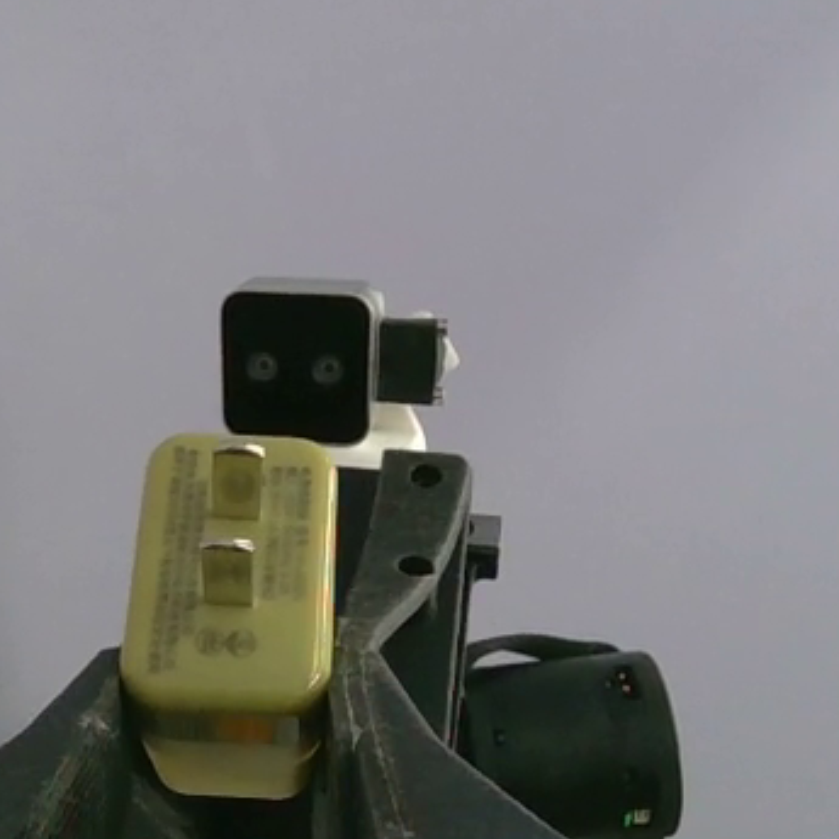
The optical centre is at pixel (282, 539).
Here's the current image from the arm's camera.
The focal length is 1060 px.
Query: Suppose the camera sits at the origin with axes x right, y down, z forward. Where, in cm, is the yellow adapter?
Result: [-0.6, 0.7, 13.5]
